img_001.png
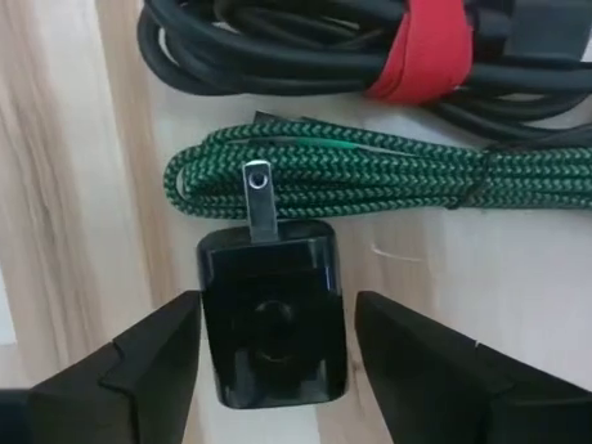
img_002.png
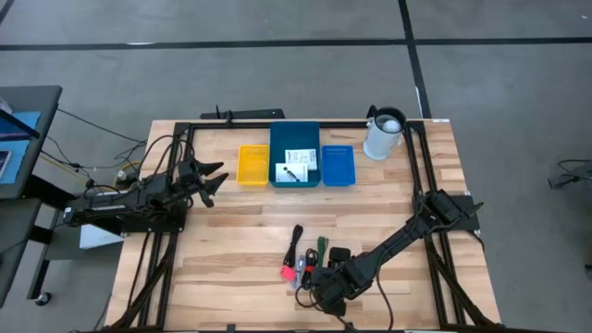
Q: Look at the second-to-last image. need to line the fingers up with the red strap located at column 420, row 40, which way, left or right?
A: right
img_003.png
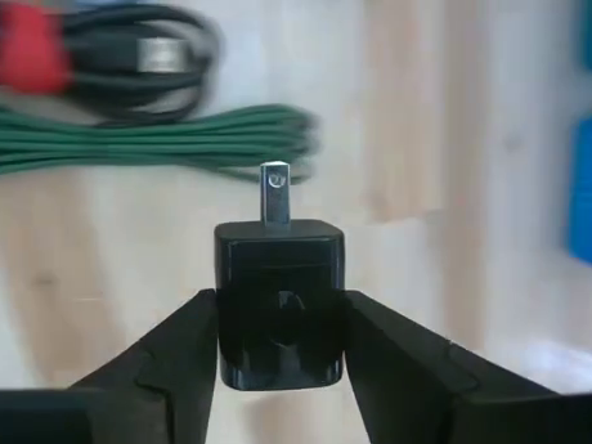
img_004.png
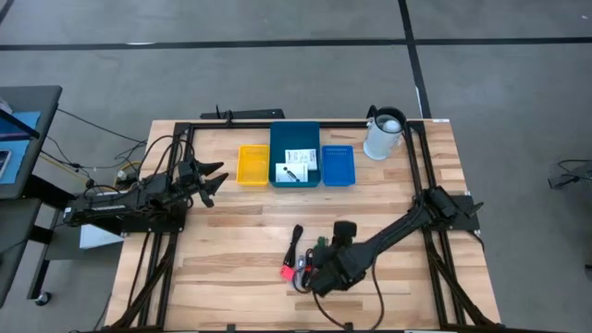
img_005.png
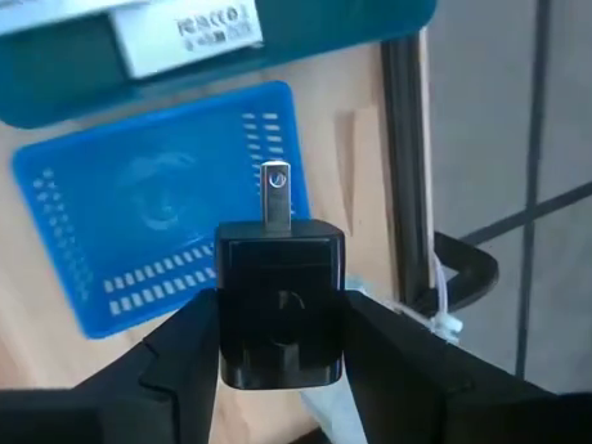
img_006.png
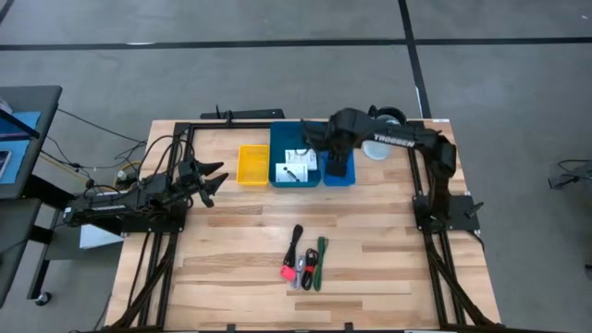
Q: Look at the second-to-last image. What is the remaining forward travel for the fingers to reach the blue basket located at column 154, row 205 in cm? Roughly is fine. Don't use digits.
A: eighteen centimetres
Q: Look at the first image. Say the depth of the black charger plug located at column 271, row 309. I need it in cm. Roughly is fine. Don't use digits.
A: nine centimetres
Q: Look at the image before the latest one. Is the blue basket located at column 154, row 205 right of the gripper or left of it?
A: left
